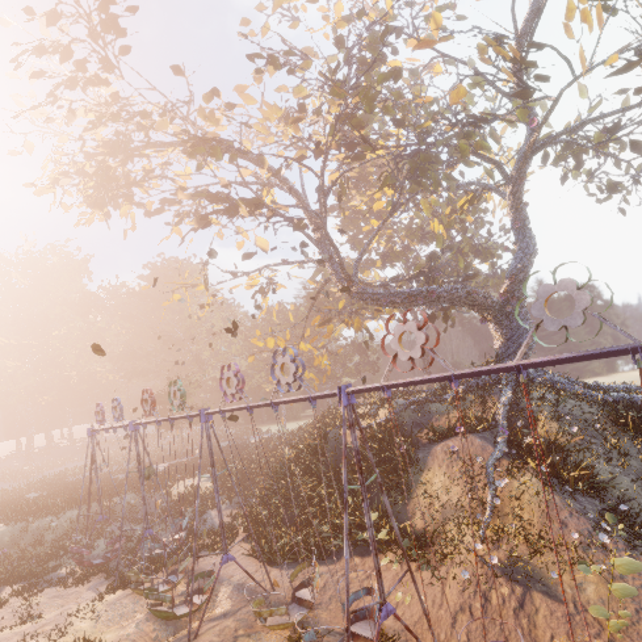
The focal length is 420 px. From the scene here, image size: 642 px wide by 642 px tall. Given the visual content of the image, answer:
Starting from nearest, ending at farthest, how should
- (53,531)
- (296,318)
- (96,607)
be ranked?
1. (96,607)
2. (53,531)
3. (296,318)

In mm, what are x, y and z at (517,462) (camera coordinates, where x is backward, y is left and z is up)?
(-14941, -6997, -5125)

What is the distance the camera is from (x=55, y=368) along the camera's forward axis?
65044 mm

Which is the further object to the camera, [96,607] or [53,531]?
[53,531]

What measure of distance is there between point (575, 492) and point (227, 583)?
39.7ft

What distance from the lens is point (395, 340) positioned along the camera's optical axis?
7.86m

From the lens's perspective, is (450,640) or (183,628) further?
(183,628)

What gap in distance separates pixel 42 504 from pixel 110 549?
964 centimetres

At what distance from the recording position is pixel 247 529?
18.6m

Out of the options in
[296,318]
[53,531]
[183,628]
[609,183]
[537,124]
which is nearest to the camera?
[183,628]

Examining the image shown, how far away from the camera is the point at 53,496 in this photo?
106 ft

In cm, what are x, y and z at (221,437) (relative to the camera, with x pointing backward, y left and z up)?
(-6323, 1552, -1831)

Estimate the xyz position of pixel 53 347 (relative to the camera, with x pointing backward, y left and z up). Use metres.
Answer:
(-67.89, 44.60, -4.62)

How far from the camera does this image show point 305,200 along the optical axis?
84.3 feet

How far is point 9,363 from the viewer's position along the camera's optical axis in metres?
61.5

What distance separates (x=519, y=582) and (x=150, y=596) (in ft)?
34.0

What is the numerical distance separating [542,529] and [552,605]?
2394 millimetres

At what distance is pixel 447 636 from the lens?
33.3ft

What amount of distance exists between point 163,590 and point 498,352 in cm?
1824

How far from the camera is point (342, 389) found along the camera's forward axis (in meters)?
8.66

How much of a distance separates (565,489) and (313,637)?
889 cm

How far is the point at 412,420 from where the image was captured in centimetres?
1933

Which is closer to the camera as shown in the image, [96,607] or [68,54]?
[96,607]
